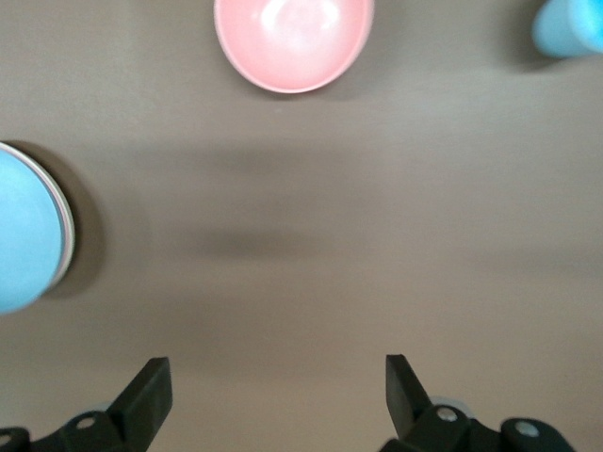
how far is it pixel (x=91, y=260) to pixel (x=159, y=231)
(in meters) Close to 0.106 m.
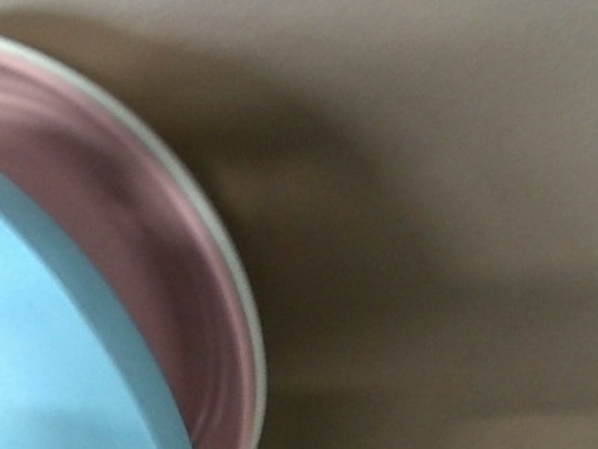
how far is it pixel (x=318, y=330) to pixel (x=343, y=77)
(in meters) Close to 0.079 m.
